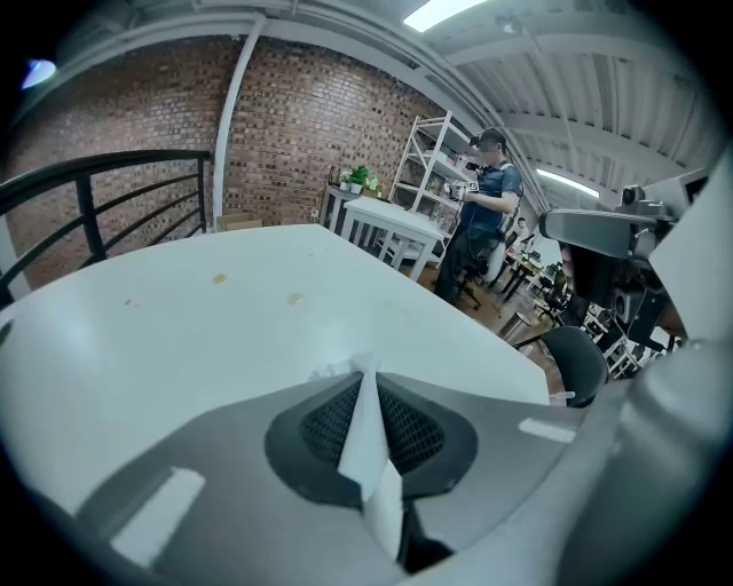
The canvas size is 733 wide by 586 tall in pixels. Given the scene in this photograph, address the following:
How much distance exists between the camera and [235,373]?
0.342 feet

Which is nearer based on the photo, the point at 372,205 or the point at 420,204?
the point at 372,205

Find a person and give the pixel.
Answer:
(487, 206)

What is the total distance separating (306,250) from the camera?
302 mm

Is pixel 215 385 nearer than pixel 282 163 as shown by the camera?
Yes

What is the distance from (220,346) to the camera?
4.58 inches

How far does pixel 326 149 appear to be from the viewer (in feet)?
5.332

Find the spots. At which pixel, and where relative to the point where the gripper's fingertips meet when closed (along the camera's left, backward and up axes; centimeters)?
(294, 301), offset (8.6, -7.8, 3.9)

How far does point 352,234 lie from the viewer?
7.943 feet

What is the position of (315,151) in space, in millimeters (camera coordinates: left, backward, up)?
(543, -1599, 1548)

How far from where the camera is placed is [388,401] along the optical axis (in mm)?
85

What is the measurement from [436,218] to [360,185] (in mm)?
1723

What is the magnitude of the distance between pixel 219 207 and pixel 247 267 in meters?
2.019

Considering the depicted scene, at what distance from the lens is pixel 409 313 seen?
230mm

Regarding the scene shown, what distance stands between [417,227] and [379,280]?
0.752m

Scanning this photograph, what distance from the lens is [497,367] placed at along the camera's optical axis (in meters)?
0.179

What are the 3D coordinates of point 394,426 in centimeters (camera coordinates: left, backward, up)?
(-1.7, -7.9, -7.5)

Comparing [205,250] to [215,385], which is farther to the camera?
[205,250]

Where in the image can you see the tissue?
(333, 372)

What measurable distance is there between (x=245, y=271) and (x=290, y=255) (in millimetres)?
81
